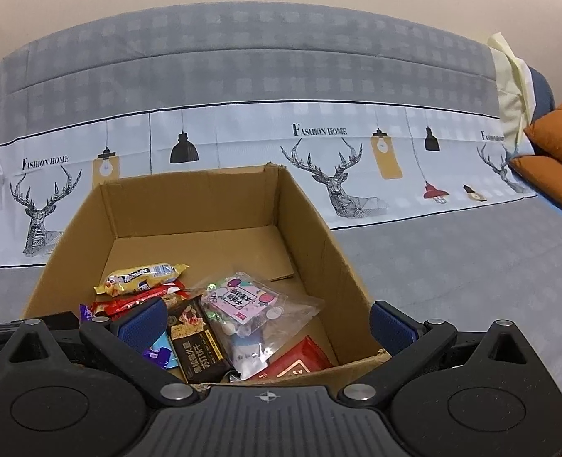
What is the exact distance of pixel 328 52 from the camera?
647 mm

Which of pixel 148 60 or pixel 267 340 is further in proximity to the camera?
pixel 148 60

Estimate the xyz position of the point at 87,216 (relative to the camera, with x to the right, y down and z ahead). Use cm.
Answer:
(-25.5, -1.5, 35.5)

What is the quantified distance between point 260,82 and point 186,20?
22.8 cm

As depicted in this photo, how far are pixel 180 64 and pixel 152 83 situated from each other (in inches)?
2.92

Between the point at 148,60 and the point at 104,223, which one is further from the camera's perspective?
the point at 148,60

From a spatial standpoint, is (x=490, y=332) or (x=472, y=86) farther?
(x=472, y=86)

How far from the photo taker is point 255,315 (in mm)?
301

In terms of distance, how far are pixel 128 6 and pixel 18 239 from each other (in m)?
0.646

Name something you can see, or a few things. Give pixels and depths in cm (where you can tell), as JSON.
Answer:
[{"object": "dark packet", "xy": [194, 343], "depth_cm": 27.9}, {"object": "clear pink-labelled bag", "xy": [251, 307]}, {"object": "snacks", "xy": [204, 324], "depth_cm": 29.3}]

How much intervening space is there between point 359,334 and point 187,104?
0.568 meters

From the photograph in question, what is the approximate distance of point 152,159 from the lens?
1.898 ft

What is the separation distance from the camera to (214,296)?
34.2cm

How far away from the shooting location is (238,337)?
29.5 cm

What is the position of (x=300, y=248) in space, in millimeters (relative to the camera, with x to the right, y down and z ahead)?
(25, 24, 391)

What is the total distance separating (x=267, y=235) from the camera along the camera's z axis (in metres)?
0.480

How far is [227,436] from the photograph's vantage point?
0.044 meters

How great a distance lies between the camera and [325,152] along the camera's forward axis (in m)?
0.665
